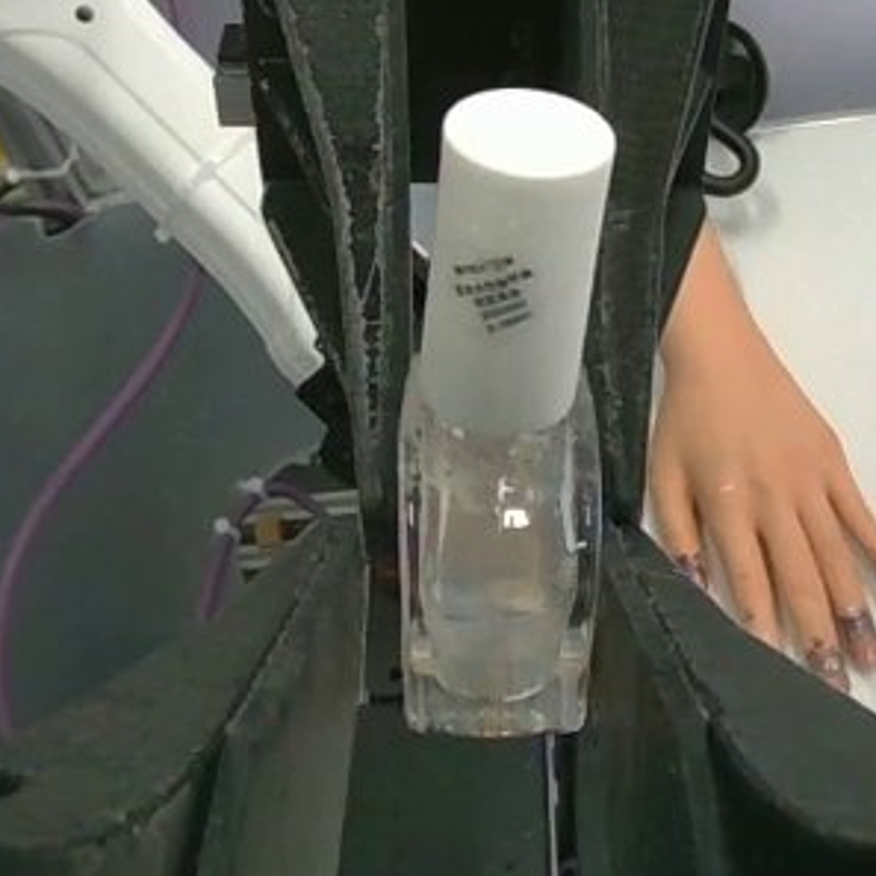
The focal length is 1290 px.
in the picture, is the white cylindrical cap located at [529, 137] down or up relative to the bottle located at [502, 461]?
up

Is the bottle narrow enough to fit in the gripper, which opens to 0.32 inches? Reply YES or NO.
NO

